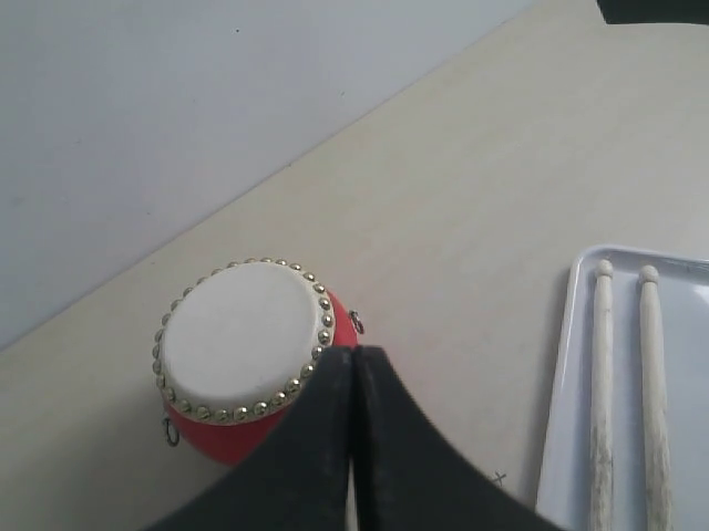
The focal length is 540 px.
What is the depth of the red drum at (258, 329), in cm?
38.7
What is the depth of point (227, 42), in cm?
50.9
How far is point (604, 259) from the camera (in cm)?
47.0
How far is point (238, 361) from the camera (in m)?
0.346
